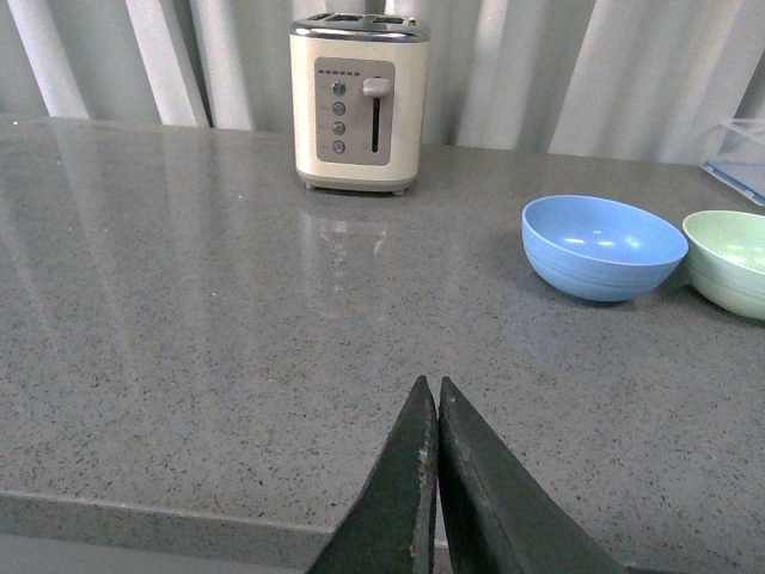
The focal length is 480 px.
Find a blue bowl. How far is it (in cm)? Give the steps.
Pixel: (619, 266)
Opposite edges: (523, 234), (676, 265)
Size in pixels = sqrt((676 - 523)^2 + (265 - 234)^2) = 156 px
Real size ≈ 11.6 cm
Distance = focal length * real size / size in pixels = 480 * 11.6 / 156 = 35.7 cm
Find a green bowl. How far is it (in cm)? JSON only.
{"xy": [726, 239], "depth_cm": 45.2}
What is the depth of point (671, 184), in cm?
68.6
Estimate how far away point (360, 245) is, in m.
0.475
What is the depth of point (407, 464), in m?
0.072
